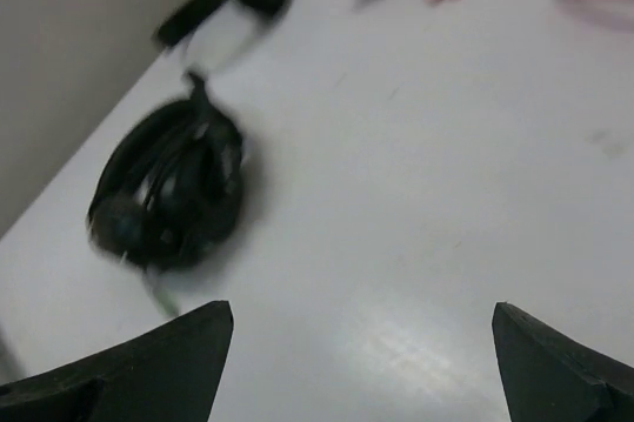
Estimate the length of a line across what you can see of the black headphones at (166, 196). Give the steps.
True span ≈ 13.8 cm
Edges: (112, 253), (235, 126)
Span in pixels = √((235 - 112)² + (253 - 126)²) = 177 px
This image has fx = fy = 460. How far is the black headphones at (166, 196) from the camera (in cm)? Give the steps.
Depth = focal length · true span / span in pixels = 460 · 13.8 / 177 = 35.9 cm
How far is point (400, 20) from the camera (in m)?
0.428
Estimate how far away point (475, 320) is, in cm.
27.5
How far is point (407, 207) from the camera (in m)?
0.330
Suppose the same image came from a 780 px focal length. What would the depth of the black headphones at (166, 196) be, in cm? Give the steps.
Depth = focal length · true span / span in pixels = 780 · 13.8 / 177 = 60.8 cm
